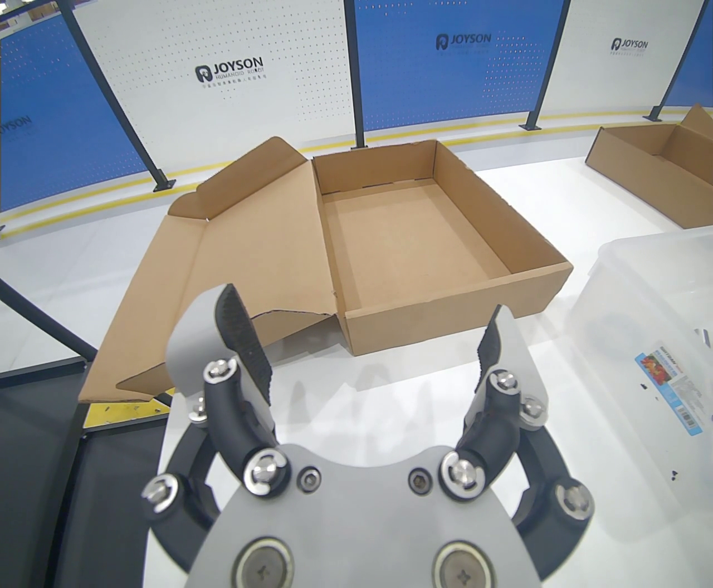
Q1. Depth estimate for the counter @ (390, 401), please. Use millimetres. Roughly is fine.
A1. I'd estimate 239 mm.

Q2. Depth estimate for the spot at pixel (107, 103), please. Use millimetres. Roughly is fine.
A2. I'd estimate 1278 mm.

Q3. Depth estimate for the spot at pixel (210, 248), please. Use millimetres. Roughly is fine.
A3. I'd estimate 388 mm.

